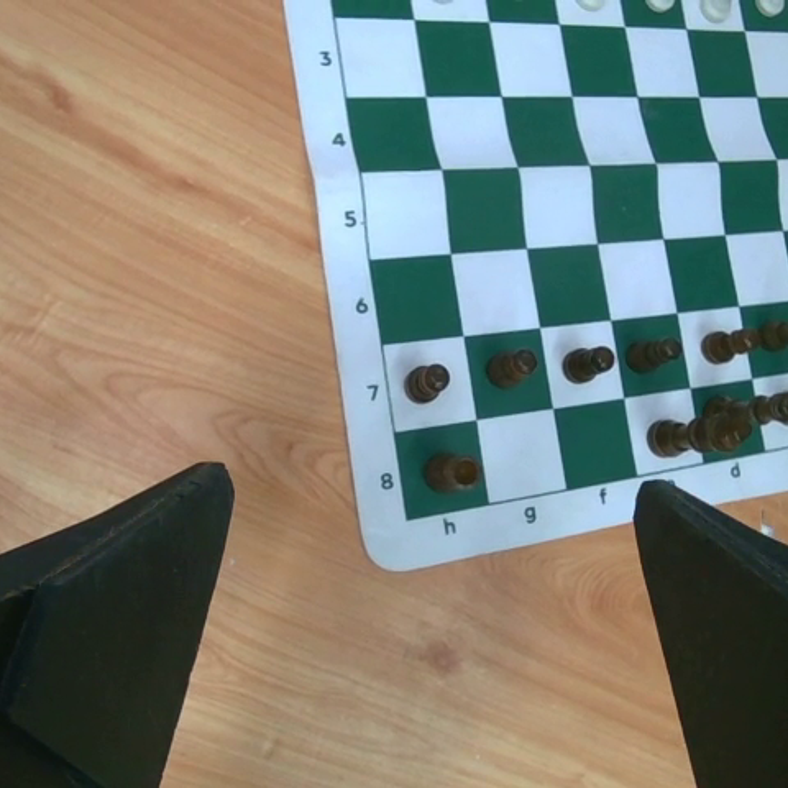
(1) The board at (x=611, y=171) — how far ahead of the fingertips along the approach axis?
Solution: About 22.3 centimetres, forward only.
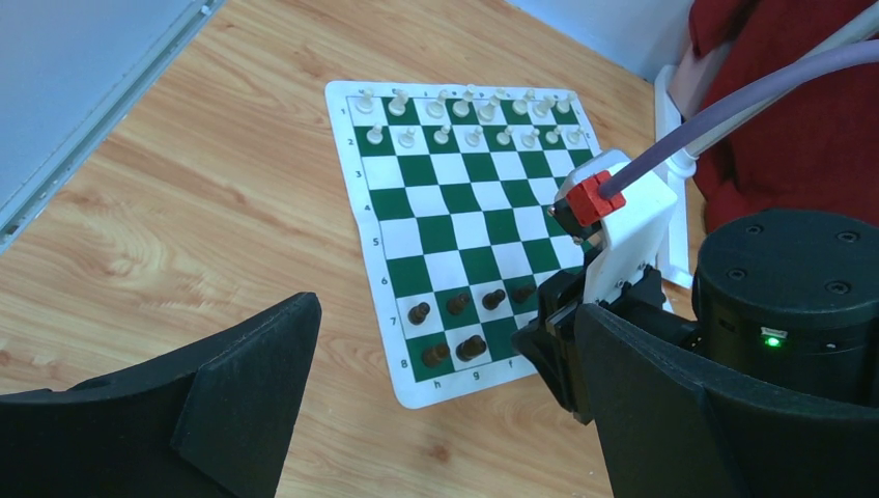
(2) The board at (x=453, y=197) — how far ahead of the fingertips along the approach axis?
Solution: About 25.6 centimetres, forward only.
